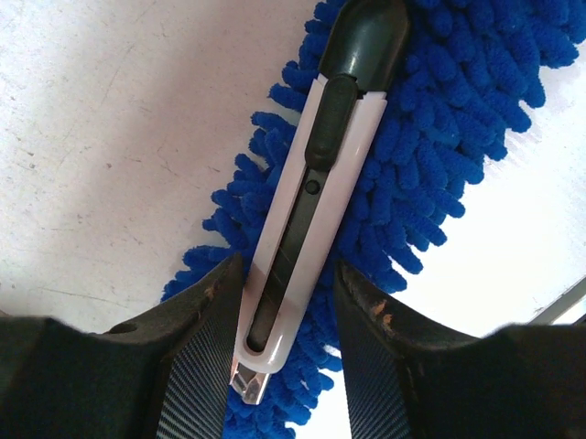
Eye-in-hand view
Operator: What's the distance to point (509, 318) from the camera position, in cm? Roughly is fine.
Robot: 17 centimetres
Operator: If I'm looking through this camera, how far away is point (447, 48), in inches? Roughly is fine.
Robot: 5 inches
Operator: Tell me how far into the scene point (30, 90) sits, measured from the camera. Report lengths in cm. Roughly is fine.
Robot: 18 centimetres
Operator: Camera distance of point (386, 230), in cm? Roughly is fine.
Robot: 14 centimetres
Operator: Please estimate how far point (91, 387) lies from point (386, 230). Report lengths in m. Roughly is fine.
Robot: 0.11 metres
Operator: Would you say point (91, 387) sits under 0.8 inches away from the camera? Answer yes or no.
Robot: No
